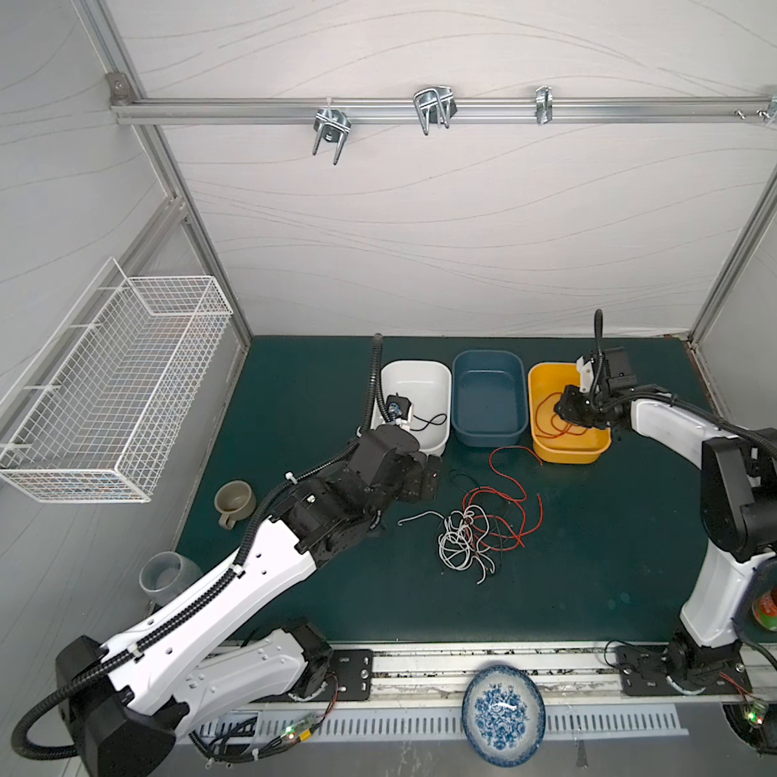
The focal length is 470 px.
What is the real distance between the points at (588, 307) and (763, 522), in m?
0.75
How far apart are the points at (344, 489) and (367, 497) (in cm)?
3.7
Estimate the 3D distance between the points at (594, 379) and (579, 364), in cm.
15.1
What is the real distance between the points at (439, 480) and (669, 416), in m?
0.33
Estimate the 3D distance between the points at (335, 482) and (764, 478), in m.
0.51
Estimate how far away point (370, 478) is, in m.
0.54
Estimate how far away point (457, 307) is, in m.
1.17
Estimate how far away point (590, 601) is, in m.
0.83
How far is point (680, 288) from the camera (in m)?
1.16
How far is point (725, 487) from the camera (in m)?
0.52
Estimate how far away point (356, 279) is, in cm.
112.7
